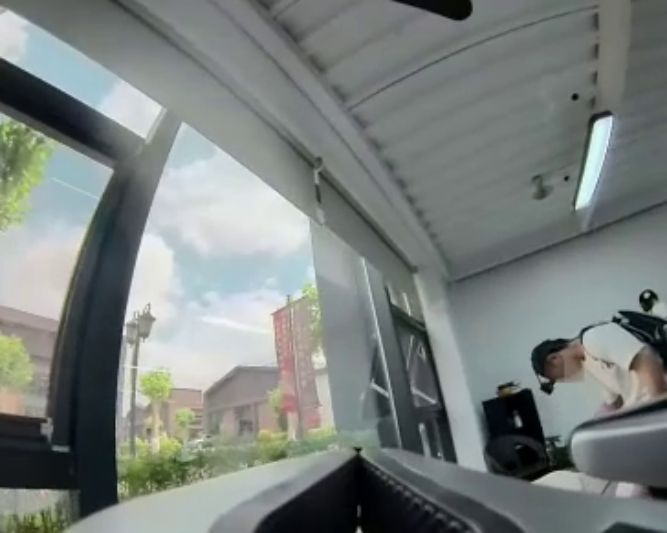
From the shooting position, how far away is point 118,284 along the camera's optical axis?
529 mm

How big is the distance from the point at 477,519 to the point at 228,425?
2.819 feet

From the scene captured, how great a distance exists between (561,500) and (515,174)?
2.912 meters

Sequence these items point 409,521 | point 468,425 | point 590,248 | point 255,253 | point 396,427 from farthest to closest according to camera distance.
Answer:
point 590,248
point 468,425
point 396,427
point 255,253
point 409,521

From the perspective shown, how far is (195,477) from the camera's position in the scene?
1.812 ft

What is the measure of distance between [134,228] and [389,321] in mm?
1649

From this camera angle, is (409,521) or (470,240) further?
(470,240)

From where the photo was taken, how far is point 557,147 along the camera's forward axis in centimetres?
197.3

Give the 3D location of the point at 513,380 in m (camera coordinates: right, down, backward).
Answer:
(2.076, 1.254, -2.614)

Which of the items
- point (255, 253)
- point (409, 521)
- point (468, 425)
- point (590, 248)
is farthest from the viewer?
point (590, 248)

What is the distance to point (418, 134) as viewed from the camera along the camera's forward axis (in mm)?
1929

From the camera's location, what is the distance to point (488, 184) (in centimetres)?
236.4

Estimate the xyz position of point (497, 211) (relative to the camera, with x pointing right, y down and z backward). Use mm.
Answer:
(1738, -635, -2698)

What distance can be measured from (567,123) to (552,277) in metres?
1.875

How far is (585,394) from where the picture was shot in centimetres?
212.2

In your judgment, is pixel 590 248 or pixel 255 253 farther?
pixel 590 248

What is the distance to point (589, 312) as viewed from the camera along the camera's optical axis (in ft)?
8.000

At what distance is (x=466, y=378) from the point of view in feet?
7.525

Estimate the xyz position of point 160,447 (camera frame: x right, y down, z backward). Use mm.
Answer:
(-432, 424, -524)

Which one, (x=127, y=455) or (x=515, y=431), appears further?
(x=515, y=431)

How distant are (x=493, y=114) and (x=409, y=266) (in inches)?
65.49

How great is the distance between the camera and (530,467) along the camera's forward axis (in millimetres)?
1610

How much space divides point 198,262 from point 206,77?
895 mm
